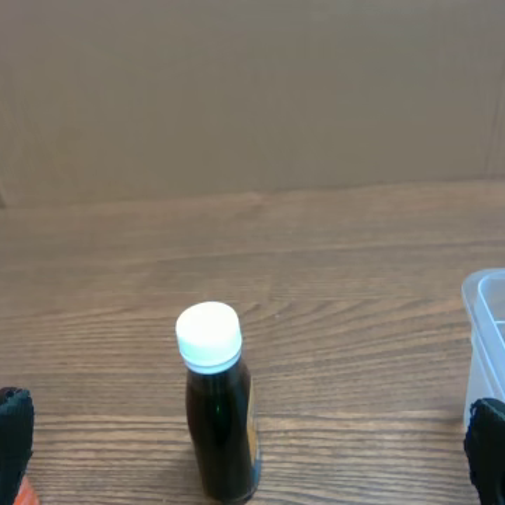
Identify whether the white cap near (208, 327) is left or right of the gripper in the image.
left
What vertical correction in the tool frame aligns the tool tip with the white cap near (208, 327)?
down by 5.0 cm
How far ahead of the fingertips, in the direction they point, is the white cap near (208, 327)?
10.2 cm
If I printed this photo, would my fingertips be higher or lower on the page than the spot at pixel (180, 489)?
higher
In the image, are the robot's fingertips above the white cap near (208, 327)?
no
